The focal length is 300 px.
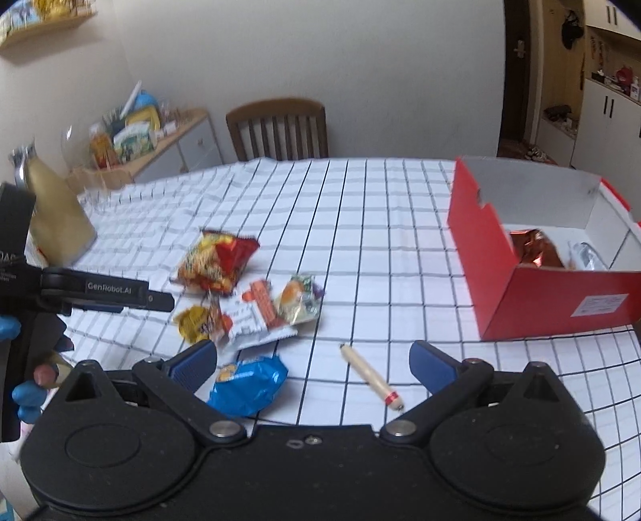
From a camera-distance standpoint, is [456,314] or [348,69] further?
[348,69]

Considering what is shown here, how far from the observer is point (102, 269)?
451mm

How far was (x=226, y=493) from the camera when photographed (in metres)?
0.038

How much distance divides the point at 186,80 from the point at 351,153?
32.12 inches

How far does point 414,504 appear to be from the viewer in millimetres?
36

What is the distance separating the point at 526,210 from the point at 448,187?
154 millimetres

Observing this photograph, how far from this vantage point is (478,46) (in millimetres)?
790

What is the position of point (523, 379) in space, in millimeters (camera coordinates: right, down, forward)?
(62, 32, 69)

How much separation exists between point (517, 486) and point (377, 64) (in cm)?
126.0

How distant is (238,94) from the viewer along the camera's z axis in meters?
1.073

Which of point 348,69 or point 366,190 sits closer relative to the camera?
point 366,190

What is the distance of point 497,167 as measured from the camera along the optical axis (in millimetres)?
332

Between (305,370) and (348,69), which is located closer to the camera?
(305,370)

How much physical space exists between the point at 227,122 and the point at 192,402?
130.2 centimetres

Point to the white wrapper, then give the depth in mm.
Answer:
(257, 321), 296 mm

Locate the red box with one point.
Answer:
[541, 289]

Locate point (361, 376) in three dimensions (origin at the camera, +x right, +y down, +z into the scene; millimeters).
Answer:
(44, 97, 267)

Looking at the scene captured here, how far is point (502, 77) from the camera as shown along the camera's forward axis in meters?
0.856

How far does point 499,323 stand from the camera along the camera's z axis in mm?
245
